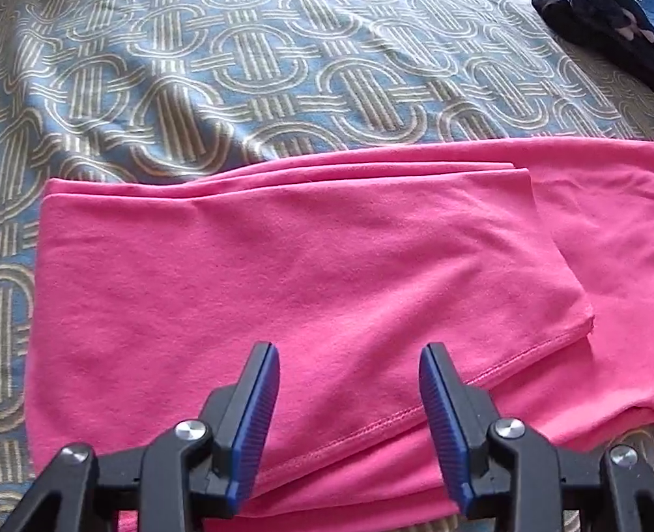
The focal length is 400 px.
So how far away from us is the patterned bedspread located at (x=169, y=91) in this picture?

About 0.225 meters from the camera.

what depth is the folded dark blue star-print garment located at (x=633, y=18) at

Around 0.300 meters.

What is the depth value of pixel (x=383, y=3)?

The camera is 0.319 meters from pixel (x=383, y=3).

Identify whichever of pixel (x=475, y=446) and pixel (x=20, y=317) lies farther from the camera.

The more distant is pixel (x=20, y=317).

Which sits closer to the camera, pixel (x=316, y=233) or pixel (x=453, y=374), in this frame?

That would be pixel (x=453, y=374).

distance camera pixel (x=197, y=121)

Estimated at 0.216 meters.

